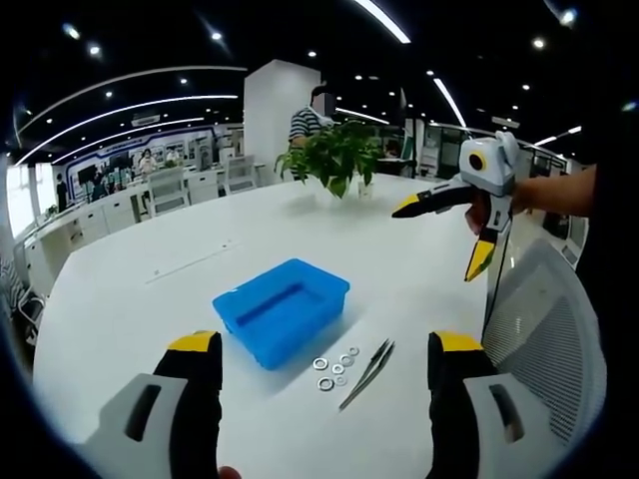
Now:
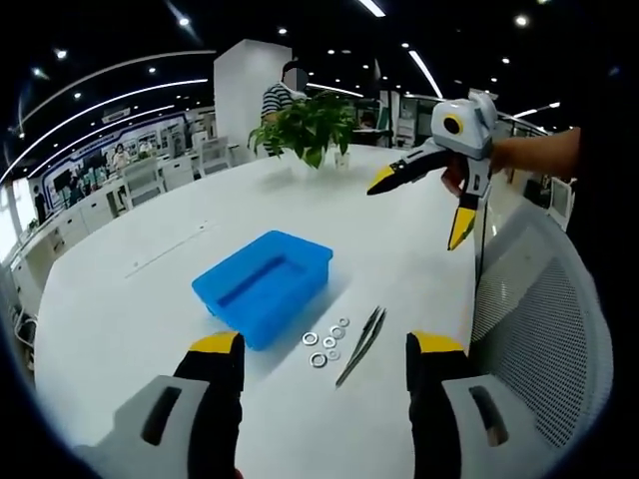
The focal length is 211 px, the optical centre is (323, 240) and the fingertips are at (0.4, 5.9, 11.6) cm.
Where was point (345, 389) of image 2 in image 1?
[349, 412]
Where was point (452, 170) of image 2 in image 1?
[477, 207]
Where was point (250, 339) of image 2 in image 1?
[264, 358]
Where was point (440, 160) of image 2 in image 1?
[465, 195]
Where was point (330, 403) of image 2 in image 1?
[334, 424]
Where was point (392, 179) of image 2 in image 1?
[416, 206]
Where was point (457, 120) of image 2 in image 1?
[481, 157]
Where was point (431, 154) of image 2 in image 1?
[456, 188]
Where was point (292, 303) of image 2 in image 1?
[306, 330]
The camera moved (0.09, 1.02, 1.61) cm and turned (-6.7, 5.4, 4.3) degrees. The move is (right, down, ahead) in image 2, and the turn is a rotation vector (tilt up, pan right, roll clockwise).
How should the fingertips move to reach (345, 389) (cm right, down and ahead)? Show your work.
Match in image 1: (349, 412)
Lens distortion: too large to triangulate
Depth by eye ~ 17.4 cm
Right of the camera ~ 2.2 cm
Down from the camera ~ 15.2 cm
From the fingertips = (right, down, depth) - fingertips = (2.2, 15.2, 17.4) - (0.4, 5.9, 11.6) = (1.8, 9.3, 5.8) cm
Between the fingers? no
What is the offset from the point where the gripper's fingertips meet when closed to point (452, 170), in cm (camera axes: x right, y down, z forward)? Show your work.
Match in image 1: (477, 207)
Lens distortion: too large to triangulate
Depth by eye ~ 24.4 cm
Right of the camera ~ 18.1 cm
Down from the camera ~ -9.8 cm
From the fingertips = (right, down, depth) - fingertips = (18.1, -9.8, 24.4) - (0.4, 5.9, 11.6) = (17.7, -15.7, 12.8) cm
Between the fingers? no
